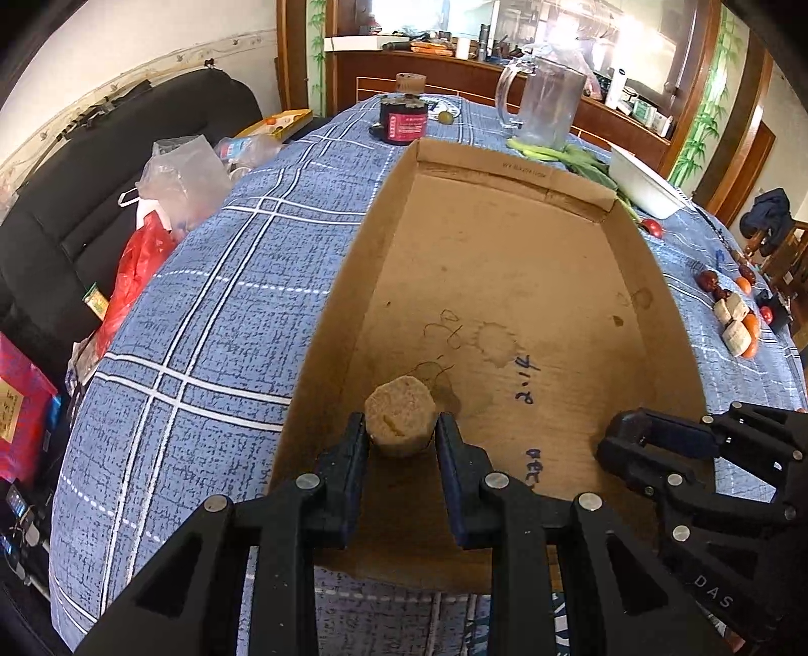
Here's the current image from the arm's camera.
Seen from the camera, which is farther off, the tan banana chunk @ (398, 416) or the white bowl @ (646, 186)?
white bowl
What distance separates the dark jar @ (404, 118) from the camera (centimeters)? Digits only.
28.4
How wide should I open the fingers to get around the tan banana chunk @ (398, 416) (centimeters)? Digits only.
2.6
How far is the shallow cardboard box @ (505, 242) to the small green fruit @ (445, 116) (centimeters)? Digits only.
30.4
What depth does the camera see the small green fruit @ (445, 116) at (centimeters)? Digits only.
37.0
